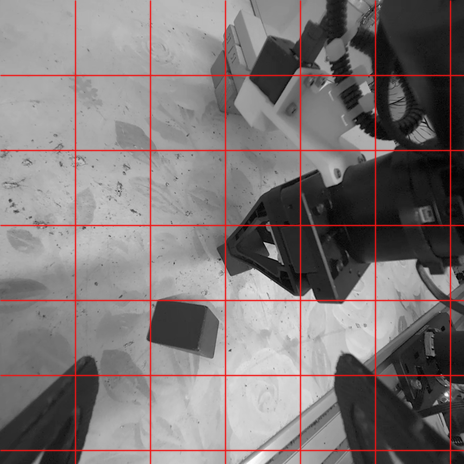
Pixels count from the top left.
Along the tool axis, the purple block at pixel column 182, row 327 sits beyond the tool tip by 0.077 m.
